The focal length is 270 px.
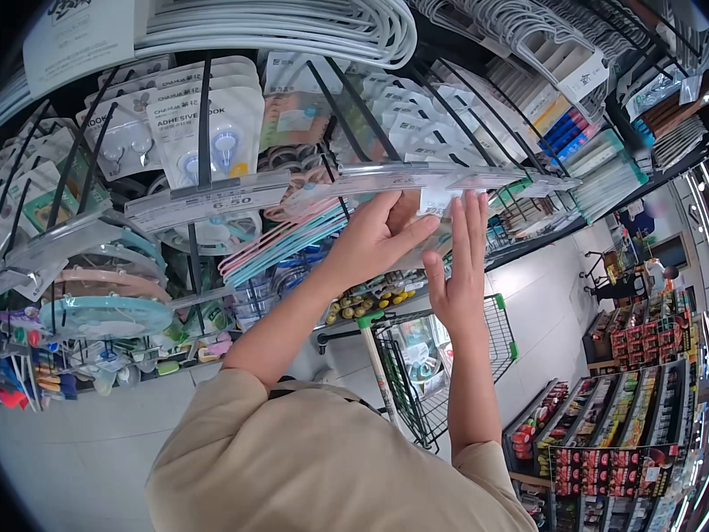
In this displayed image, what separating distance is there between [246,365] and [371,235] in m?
0.27

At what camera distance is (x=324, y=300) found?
0.32 m

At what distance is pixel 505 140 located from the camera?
0.44m

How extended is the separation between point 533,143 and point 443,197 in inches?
14.15

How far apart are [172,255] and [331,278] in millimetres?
717

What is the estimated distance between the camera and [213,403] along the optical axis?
260mm

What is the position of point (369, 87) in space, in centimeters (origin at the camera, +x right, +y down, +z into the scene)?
(1.7, -25.6, 32.9)

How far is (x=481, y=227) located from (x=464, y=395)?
23.6 centimetres

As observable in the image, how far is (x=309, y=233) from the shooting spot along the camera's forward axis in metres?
0.65

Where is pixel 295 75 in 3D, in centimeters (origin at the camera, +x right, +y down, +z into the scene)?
(-8.4, -25.7, 29.7)

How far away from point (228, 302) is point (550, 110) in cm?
109.8

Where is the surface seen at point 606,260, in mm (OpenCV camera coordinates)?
(4069, -131, 2991)

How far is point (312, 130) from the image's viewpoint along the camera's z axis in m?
0.40

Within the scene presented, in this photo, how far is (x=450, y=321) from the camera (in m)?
0.31

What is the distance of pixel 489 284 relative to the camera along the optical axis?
2383 mm

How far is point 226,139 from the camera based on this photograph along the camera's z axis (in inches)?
10.67

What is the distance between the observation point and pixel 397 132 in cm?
29.4
